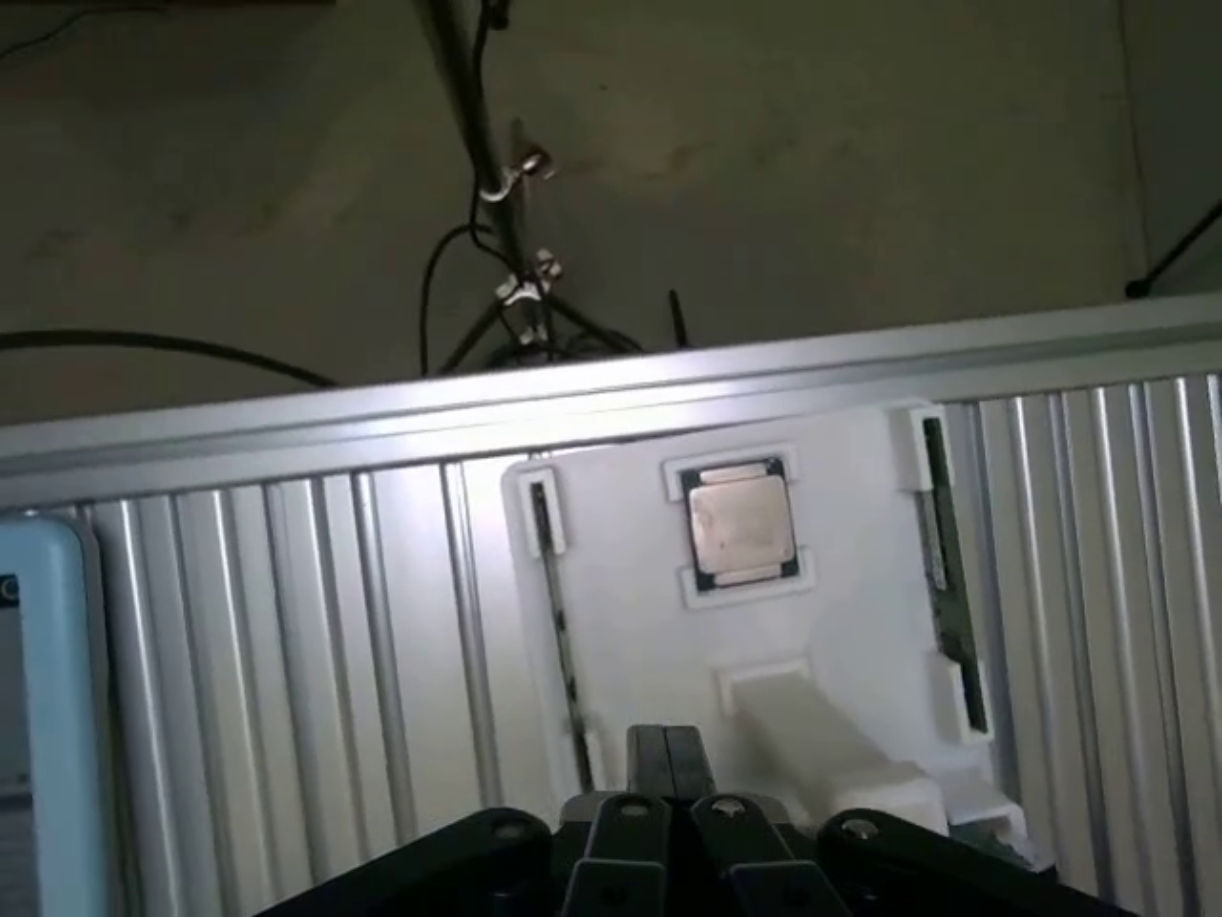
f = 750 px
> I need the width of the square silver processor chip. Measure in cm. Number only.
4.2
